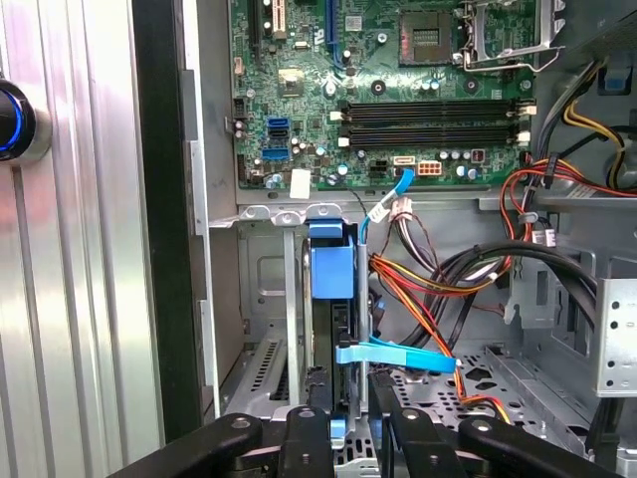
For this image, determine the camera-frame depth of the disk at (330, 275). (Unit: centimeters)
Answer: 20.2 cm, roughly.
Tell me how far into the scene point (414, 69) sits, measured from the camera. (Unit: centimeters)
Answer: The depth is 32.5 cm.
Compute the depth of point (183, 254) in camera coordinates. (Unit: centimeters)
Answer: Its depth is about 18.8 cm.
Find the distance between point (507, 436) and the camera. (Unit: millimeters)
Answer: Close to 102 mm.
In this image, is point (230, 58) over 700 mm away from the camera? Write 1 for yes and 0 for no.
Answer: 0
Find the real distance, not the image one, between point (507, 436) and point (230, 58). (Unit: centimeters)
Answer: I'd say 33.2 cm.
